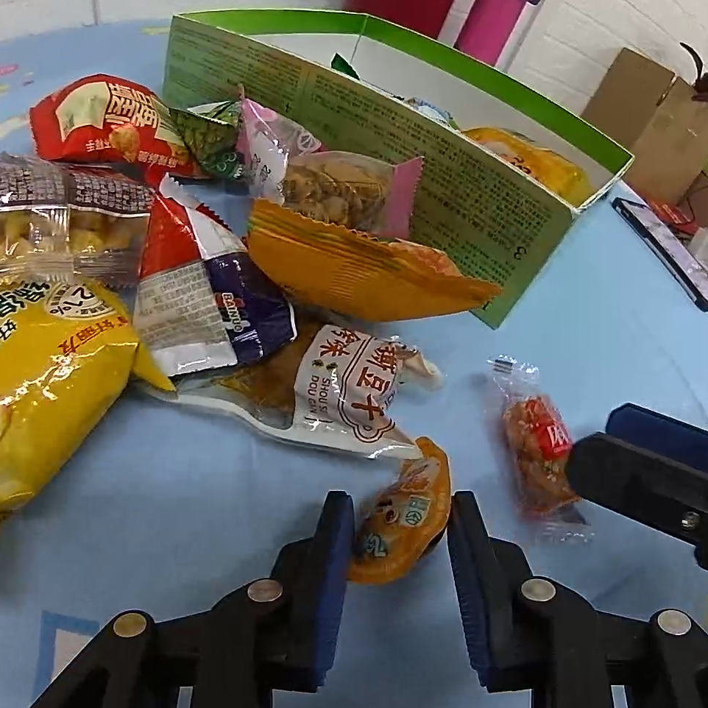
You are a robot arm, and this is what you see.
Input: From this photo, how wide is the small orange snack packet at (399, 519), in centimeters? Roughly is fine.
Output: About 2 cm.
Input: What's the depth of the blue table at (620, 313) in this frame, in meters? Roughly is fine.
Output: The blue table at (620, 313) sits about 0.26 m away.
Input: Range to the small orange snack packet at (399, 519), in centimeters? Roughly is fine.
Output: Roughly 12 cm from the viewpoint.
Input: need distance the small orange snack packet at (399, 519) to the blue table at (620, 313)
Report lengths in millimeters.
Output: Best guess: 217 mm.
